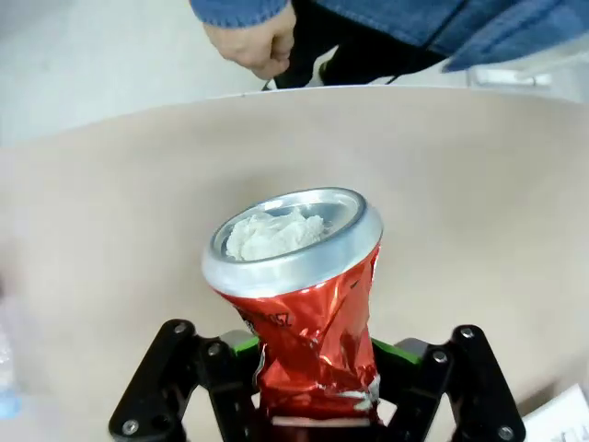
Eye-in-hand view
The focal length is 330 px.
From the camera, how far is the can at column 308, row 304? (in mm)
79 mm.

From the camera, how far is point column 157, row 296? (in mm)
204 mm.

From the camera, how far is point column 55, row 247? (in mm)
191 mm.

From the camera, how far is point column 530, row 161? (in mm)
219 mm.

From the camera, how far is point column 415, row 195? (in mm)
212 mm.

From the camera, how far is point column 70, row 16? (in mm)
898 mm.

